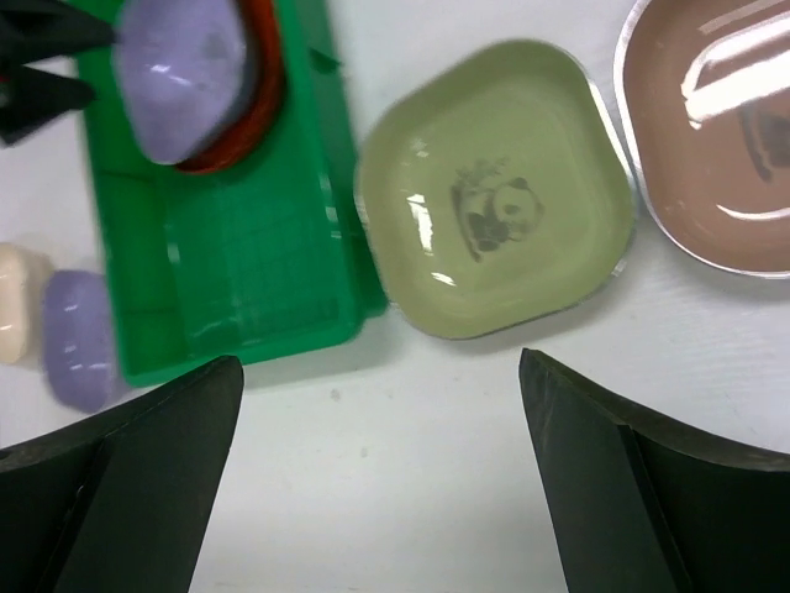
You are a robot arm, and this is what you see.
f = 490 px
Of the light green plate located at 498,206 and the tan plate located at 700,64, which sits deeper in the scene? the light green plate
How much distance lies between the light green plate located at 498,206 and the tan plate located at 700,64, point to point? approx. 11.7 cm
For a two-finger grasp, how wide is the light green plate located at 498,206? approx. 14.3 cm
